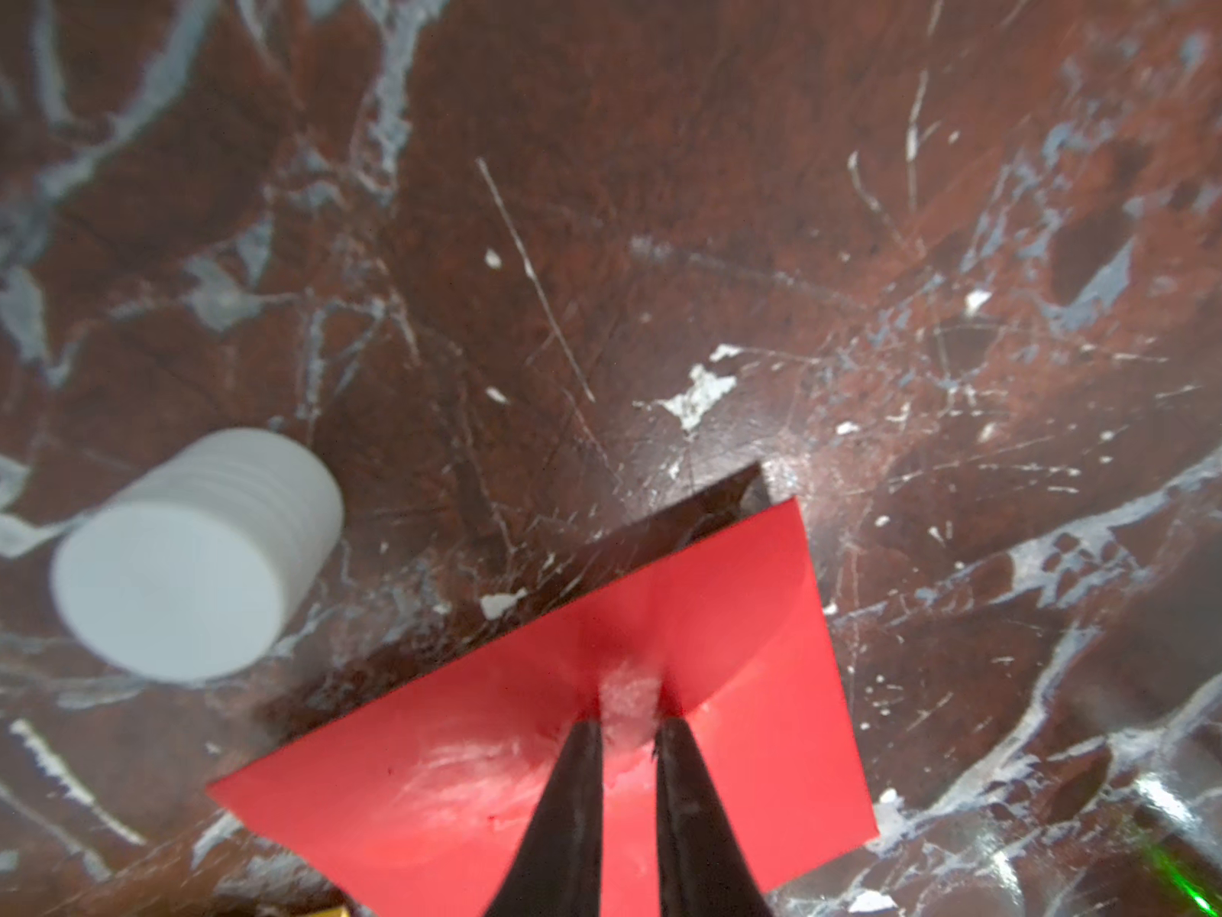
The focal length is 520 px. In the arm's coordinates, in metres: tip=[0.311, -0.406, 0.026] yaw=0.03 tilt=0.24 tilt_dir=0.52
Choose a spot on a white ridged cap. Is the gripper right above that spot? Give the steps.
White ridged cap: pixel (195, 555)
Where the gripper would land: (623, 718)
Error right in the picture ≈ -0.053 m
Error up in the picture ≈ 0.050 m
Picture right, in the arm's axes = (cos(yaw), sin(yaw)) = (cos(0.03), sin(0.03)) = (1.000, 0.030)
Picture up, in the arm's axes = (-sin(yaw), cos(yaw)) = (-0.030, 1.000)
Move = error right × picture right + error up × picture up = -0.053 × (1.000, 0.030) + 0.050 × (-0.030, 1.000) = (-0.054, 0.048) m
Goal = tip + move = (0.311, -0.406) + (-0.054, 0.048) = (0.257, -0.358) m
Length of the move = √((-0.054)² + 0.048²) = 0.072 m
Lined up (within 0.02 m)? 0.072 ≥ 0.02, so no
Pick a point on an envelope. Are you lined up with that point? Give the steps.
Envelope: pixel (502, 762)
Where the gripper would land: (623, 718)
Error right in the picture ≈ -0.024 m
Error up in the picture ≈ -0.006 m
Picture right, in the arm's axes = (cos(yaw), sin(yaw)) = (cos(0.03), sin(0.03)) = (1.000, 0.030)
Picture up, in the arm's axes = (-sin(yaw), cos(yaw)) = (-0.030, 1.000)
Move = error right × picture right + error up × picture up = -0.024 × (1.000, 0.030) + (-0.006) × (-0.030, 1.000) = (-0.024, -0.007) m
Goal = tip + move = (0.311, -0.406) + (-0.024, -0.007) = (0.287, -0.413) m
Length of the move = √((-0.024)² + (-0.007)²) = 0.025 m
Lined up (within 0.02 m)? 0.025 ≥ 0.02, so no
